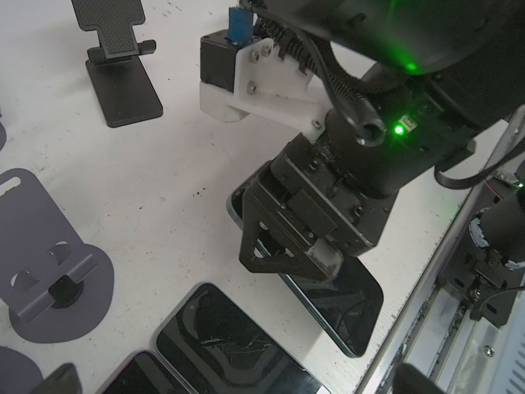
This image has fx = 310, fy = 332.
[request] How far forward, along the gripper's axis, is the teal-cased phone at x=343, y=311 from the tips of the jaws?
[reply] The teal-cased phone at x=343, y=311: 12 centimeters.
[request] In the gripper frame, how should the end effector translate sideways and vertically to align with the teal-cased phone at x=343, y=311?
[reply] Move 10 centimeters right and 10 centimeters down.
